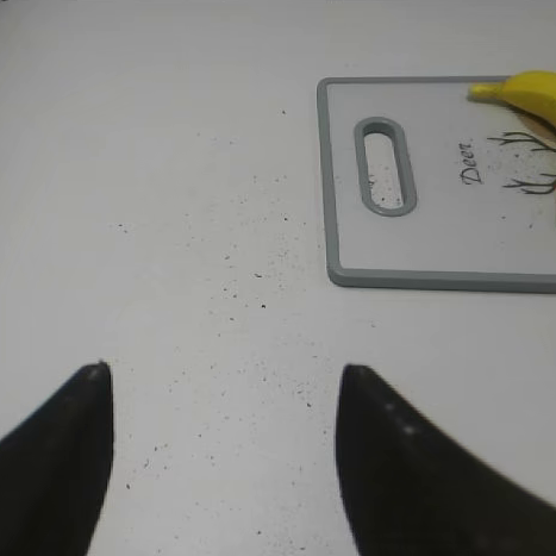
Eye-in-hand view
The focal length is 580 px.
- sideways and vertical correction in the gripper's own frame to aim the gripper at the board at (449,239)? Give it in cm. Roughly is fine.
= right by 16, down by 6
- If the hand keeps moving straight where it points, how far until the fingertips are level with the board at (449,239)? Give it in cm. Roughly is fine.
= 28
